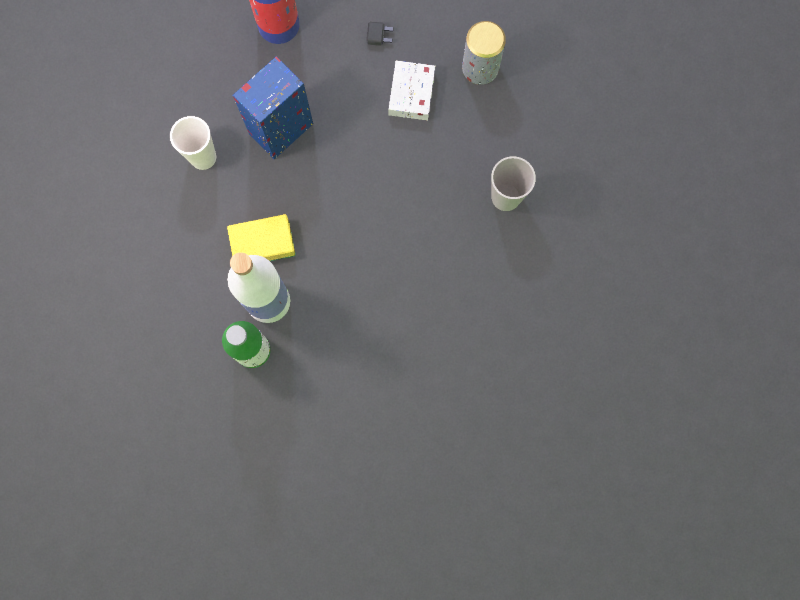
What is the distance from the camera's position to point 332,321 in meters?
1.68

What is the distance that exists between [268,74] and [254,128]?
4.29 inches

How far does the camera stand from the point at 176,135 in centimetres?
164.5

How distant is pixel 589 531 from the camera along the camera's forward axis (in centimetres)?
161.8

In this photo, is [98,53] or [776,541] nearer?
[776,541]

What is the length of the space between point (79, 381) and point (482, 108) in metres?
0.84

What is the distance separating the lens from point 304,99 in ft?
5.32

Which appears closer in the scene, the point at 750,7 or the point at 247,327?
the point at 247,327

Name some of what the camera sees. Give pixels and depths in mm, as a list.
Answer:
- bottle (246,344): 1523 mm
- can (483,52): 1641 mm

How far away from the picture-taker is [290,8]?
1.68 m

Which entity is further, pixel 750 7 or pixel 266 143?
pixel 750 7

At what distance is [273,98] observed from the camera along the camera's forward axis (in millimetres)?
1562

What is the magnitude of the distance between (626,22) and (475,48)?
32.8 centimetres

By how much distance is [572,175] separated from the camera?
173.0 cm

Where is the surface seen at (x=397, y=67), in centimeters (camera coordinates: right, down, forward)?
(-0.4, -41.1, 173.5)

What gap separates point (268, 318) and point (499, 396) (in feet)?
1.34

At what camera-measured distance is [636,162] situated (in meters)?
1.73

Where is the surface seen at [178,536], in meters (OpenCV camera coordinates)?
(-0.365, 0.389, 1.615)
